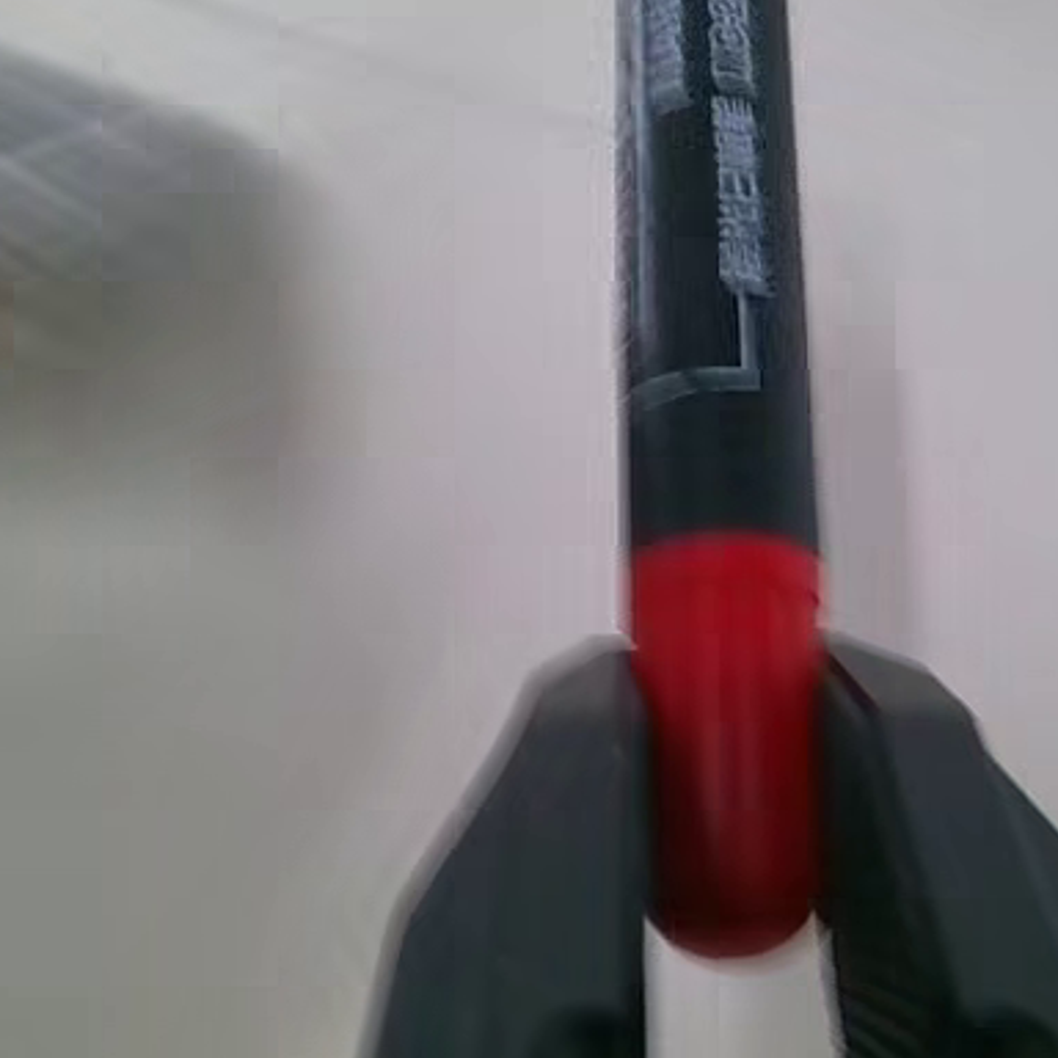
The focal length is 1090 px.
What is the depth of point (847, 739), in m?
0.08
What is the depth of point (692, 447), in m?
0.10
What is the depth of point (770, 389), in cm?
9.7
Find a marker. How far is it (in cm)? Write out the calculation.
Pixel: (714, 340)
Opposite edges: (626, 444), (808, 438)
Span in pixels = sqrt((808 - 626)^2 + (444 - 438)^2) = 182 px
Actual span ≈ 1.6 cm
Distance from the camera = focal length * actual span / span in pixels = 1090 * 1.6 / 182 = 9.6 cm
